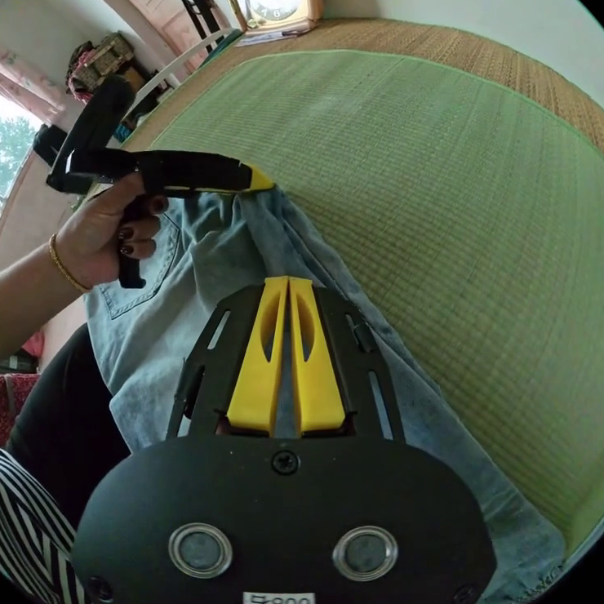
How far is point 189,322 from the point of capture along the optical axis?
235mm

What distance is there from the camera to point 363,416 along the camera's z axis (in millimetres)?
64

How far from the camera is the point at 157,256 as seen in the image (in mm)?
277

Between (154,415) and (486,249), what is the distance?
385 millimetres

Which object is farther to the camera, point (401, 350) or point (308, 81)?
point (308, 81)

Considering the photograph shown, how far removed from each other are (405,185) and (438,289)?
0.11m

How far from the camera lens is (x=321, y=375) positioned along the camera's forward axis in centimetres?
7.5

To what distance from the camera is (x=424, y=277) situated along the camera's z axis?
7.27 inches

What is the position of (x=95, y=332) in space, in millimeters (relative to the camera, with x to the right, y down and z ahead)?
(-328, 55, 274)

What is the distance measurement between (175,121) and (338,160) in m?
0.53

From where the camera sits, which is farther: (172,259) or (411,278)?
(172,259)

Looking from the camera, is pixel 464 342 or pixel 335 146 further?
pixel 335 146

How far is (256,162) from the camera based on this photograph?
0.926ft

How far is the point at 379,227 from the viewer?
0.681 ft

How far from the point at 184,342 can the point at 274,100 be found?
0.43 metres

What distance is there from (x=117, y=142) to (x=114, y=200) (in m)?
3.10

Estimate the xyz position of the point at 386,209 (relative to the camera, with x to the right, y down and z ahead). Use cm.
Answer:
(8.5, -9.1, 20.9)

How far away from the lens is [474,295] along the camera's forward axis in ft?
0.55

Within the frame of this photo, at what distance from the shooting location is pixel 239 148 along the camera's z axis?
303 mm

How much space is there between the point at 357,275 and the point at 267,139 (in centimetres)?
25.5

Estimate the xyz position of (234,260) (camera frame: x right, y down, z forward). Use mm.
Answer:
(-67, -40, 218)
